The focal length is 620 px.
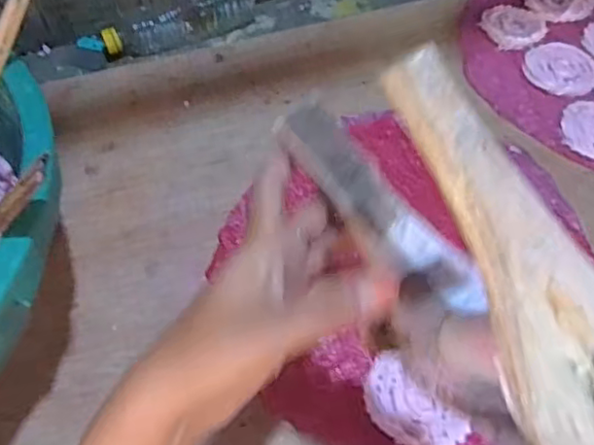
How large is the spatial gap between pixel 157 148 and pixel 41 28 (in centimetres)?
35.7

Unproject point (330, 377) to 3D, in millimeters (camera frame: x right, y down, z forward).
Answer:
(25, 125, 543)

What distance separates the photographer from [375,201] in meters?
0.333

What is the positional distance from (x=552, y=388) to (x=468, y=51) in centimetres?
57.6

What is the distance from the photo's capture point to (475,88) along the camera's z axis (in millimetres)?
725

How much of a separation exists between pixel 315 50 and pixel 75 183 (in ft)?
1.125

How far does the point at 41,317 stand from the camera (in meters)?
0.569

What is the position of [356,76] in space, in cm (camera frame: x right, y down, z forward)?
(7.2, -18.3, 76.1)

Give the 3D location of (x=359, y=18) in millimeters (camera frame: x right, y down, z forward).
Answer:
(79, -264, 786)

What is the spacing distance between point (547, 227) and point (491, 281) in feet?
0.097

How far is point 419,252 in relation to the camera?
0.339 metres

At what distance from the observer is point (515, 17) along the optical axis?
0.784m

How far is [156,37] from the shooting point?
88.2 centimetres

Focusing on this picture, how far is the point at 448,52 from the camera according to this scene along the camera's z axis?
2.445ft

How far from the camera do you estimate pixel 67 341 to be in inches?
22.22

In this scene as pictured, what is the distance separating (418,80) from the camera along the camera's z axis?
232 millimetres
